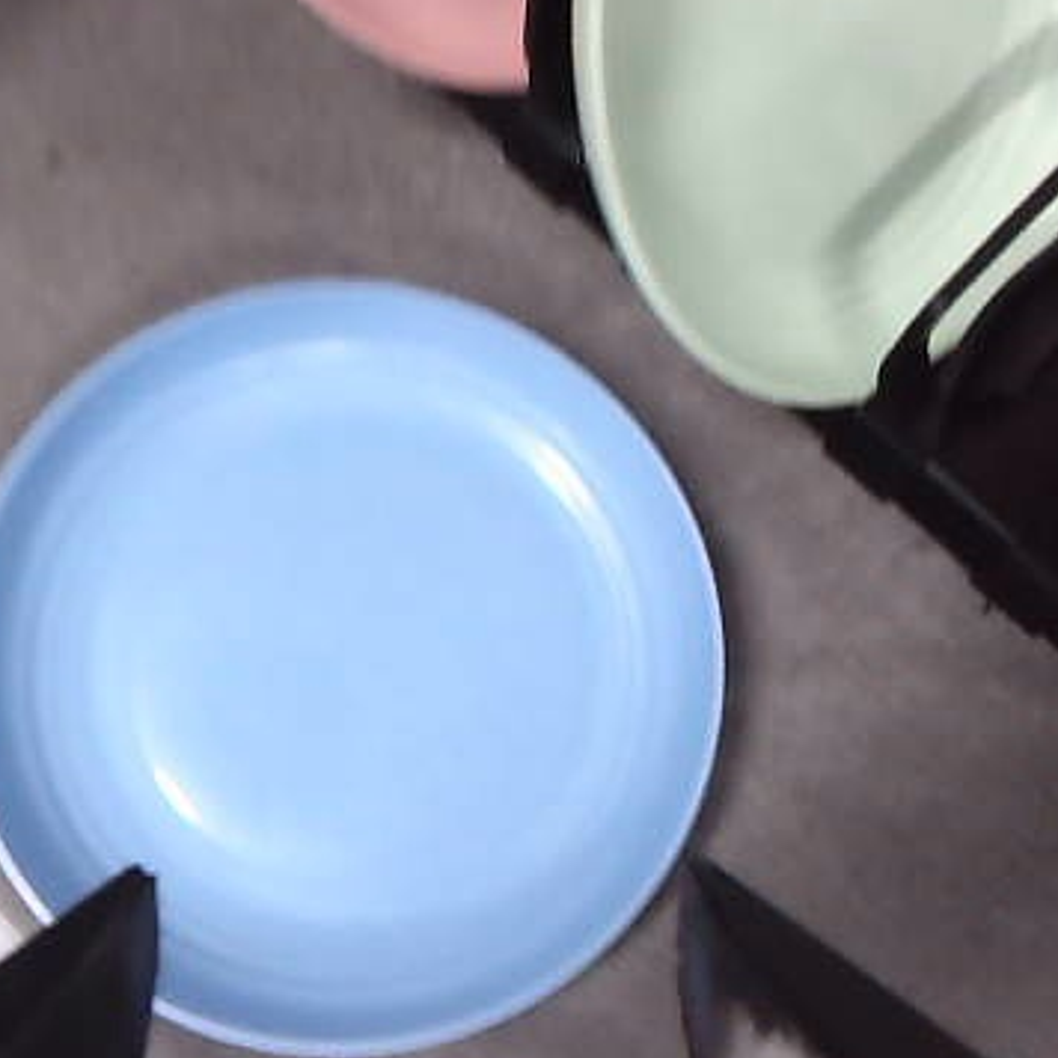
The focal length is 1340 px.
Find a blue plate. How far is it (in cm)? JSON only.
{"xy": [337, 634], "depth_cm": 36.9}
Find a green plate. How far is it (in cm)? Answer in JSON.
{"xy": [839, 69], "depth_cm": 35.7}
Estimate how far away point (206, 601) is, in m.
0.370
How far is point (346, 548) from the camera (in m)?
0.374
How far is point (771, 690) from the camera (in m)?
0.374
